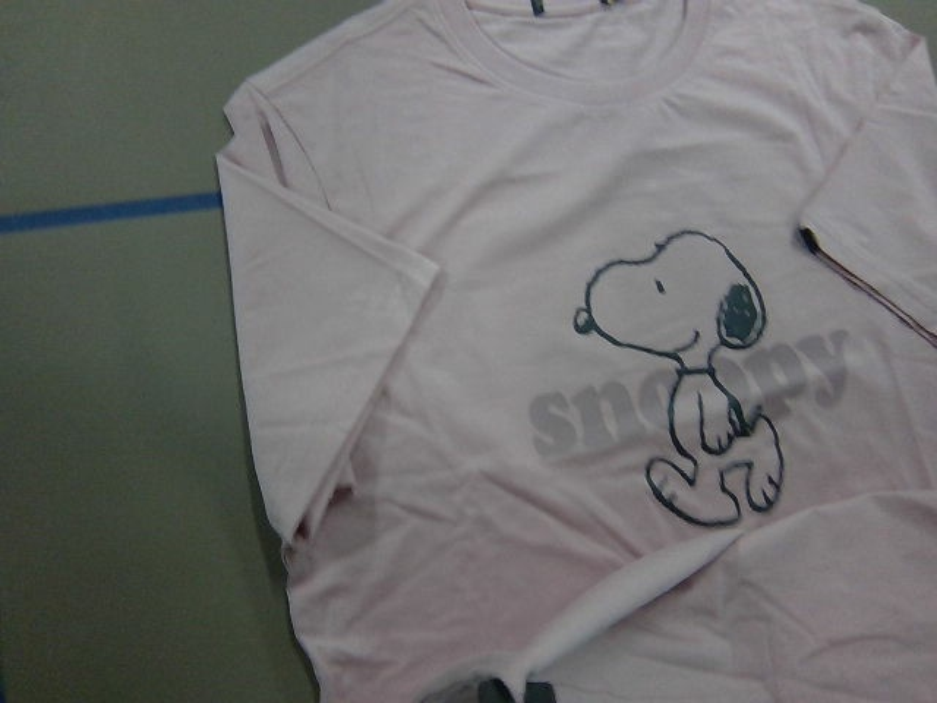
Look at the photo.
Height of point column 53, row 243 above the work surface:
0.0 inches
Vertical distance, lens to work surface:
15.2 inches
